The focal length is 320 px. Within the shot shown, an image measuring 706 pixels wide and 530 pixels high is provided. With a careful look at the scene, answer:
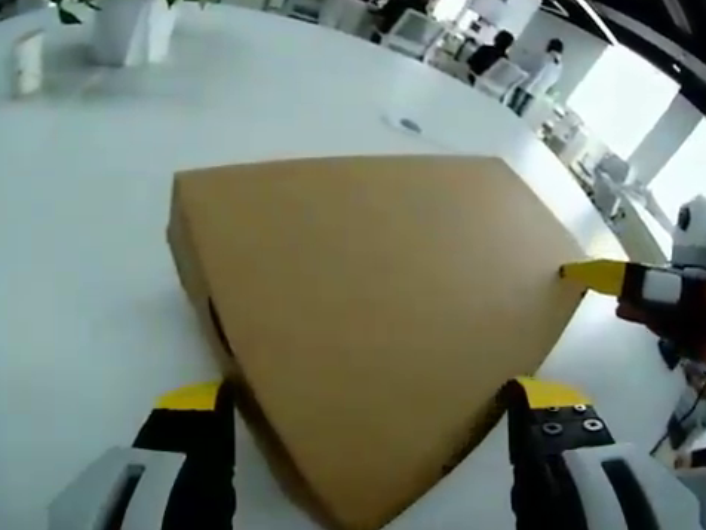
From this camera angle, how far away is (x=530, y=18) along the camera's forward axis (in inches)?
158.69

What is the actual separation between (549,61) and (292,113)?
138.53 inches

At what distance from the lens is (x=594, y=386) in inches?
10.67

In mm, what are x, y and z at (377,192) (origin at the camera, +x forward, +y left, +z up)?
(157, -12, 37)

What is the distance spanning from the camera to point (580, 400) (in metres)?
0.08

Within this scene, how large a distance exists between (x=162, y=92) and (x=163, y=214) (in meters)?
0.21

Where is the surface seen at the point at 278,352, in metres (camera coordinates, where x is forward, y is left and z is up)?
(0.095, 0.024, -0.028)

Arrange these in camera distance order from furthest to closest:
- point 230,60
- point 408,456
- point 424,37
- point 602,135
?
point 602,135 → point 424,37 → point 230,60 → point 408,456

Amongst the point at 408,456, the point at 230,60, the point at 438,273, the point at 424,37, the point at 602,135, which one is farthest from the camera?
the point at 602,135

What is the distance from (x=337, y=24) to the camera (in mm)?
2130

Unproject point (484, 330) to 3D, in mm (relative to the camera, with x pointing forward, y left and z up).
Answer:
(131, -58, -30)

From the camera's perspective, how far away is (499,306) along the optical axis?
14.4cm

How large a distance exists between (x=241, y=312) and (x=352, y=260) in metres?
0.05

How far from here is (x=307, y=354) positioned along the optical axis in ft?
0.32

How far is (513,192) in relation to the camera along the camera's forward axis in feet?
0.76

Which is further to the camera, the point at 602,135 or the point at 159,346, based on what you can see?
the point at 602,135

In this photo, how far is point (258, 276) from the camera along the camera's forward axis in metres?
0.11

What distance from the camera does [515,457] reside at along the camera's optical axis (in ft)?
0.24

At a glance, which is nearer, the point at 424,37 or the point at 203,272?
the point at 203,272

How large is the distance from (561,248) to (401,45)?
8.880 ft

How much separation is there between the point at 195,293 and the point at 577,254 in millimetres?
271

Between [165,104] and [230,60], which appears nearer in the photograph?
[165,104]

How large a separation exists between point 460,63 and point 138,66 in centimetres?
363.2
